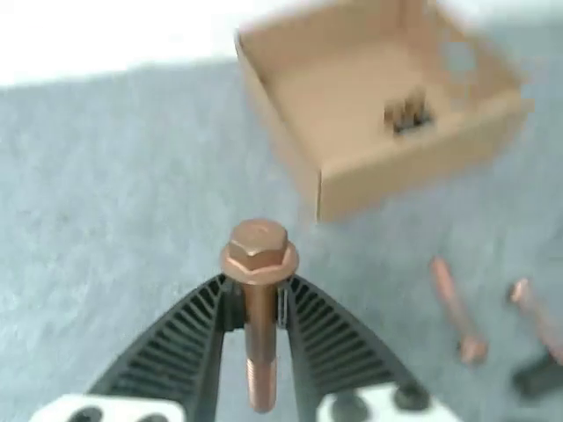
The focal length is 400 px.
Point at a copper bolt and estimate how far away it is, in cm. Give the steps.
Location: (471, 346)
Edges: (442, 258), (477, 362)
Span in the image = √((477 - 442)² + (362 - 258)²) = 110 px
Physical span ≈ 7.6 cm
Depth = focal length · physical span / span in the image = 400 · 7.6 / 110 = 27.6 cm
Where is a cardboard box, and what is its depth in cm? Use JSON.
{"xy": [325, 68], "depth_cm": 43.3}
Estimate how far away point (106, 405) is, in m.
0.071
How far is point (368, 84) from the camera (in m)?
0.418
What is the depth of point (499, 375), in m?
0.268
